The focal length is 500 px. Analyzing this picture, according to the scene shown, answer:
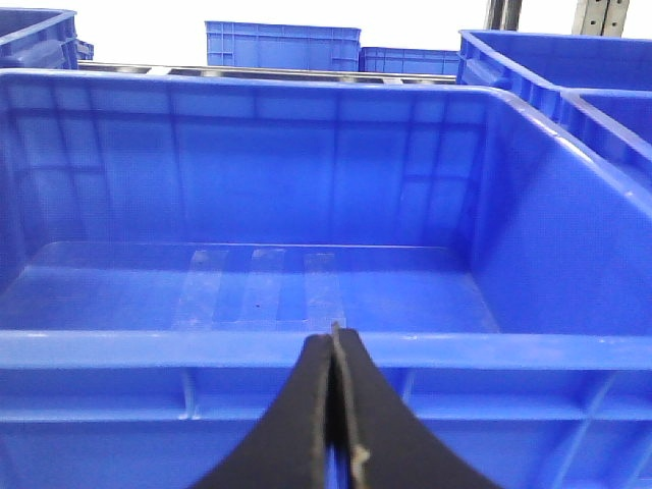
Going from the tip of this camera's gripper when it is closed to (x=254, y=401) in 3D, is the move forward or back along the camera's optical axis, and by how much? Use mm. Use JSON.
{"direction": "forward", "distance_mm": 44}

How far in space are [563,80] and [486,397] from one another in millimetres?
712

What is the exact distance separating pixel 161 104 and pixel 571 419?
1.208ft

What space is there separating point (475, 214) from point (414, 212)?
0.056 meters

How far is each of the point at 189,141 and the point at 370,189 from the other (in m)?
0.167

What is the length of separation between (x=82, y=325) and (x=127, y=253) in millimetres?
95

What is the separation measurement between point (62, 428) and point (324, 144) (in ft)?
1.052

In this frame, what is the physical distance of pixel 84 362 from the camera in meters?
0.141

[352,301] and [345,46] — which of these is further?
[345,46]

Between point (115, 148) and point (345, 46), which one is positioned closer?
point (115, 148)

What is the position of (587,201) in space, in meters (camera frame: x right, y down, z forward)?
(0.152, -0.018, 0.292)

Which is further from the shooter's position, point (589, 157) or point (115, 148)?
point (115, 148)

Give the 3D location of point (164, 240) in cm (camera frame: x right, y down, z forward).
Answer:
(-15.2, 0.8, 48.2)

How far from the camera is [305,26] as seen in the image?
4.613ft

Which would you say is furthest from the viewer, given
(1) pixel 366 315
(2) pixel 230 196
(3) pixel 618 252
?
(2) pixel 230 196

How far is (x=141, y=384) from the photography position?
0.154 m

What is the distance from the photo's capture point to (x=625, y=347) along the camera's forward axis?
157mm

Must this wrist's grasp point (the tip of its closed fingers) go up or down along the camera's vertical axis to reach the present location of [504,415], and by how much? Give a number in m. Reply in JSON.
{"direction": "down", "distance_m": 0.028}

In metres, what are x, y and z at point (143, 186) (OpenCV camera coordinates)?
(-0.161, -0.041, 0.453)

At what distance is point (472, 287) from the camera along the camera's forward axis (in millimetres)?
449

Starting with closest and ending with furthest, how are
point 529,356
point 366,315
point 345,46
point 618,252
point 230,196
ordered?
point 529,356, point 618,252, point 366,315, point 230,196, point 345,46

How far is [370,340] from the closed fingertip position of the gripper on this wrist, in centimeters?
4.0

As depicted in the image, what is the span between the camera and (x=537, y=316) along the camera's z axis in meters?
0.344

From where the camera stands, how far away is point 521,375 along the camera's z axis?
0.524 feet

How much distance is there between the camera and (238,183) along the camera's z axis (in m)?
0.455

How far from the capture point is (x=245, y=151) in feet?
1.442

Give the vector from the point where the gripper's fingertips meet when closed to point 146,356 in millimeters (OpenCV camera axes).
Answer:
(-53, 3, 28)
